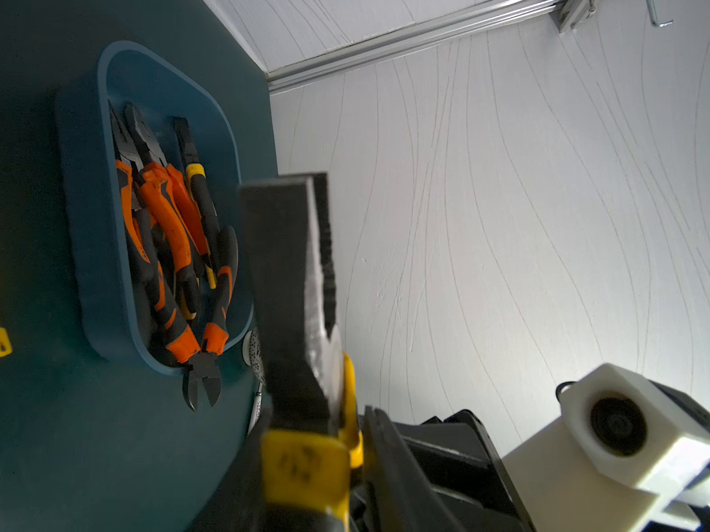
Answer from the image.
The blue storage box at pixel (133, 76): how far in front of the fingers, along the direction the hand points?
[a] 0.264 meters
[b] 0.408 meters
[a] 0.264 meters

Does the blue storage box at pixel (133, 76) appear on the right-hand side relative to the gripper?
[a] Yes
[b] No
[b] No

